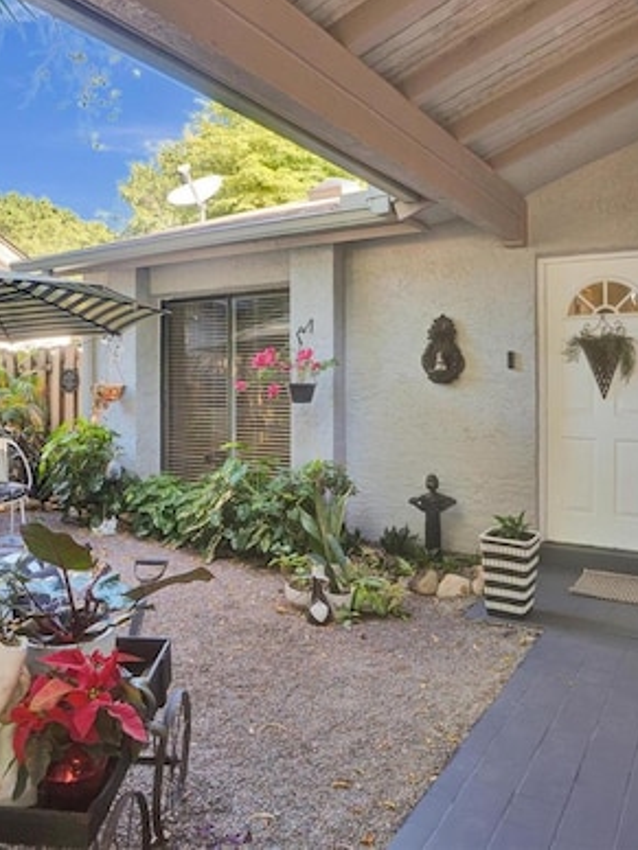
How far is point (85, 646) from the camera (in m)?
1.764
